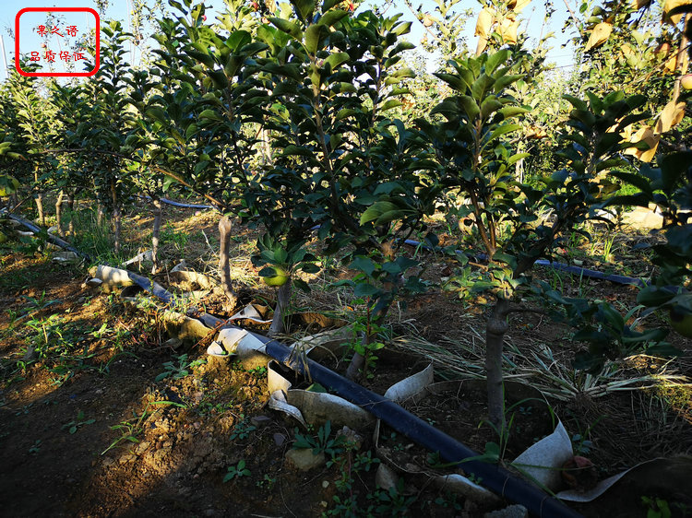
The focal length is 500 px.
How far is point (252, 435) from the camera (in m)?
1.162
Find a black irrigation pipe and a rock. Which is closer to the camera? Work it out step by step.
Black irrigation pipe: at (559, 267), depth ≈ 206.6 cm
Rock: at (509, 512), depth ≈ 86.4 cm
Compare the depths: 86.4 < 206.6
Closer to the camera: rock
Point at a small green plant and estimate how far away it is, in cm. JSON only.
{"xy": [321, 441], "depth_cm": 109.4}
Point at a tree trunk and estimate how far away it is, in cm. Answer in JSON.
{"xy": [495, 361], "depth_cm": 101.5}
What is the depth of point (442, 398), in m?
1.203
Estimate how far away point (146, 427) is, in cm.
122.1
